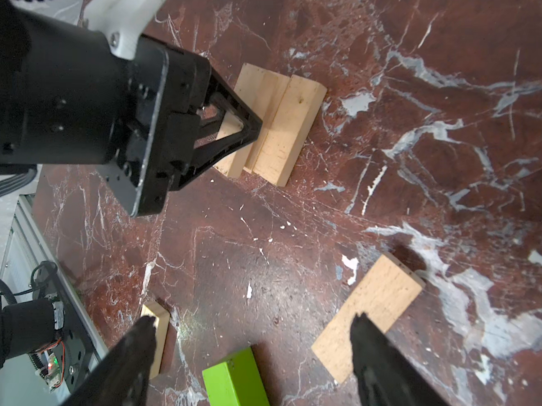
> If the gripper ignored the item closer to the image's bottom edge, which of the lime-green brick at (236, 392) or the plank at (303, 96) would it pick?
The plank
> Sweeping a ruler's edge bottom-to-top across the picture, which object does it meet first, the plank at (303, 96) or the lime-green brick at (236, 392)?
The lime-green brick
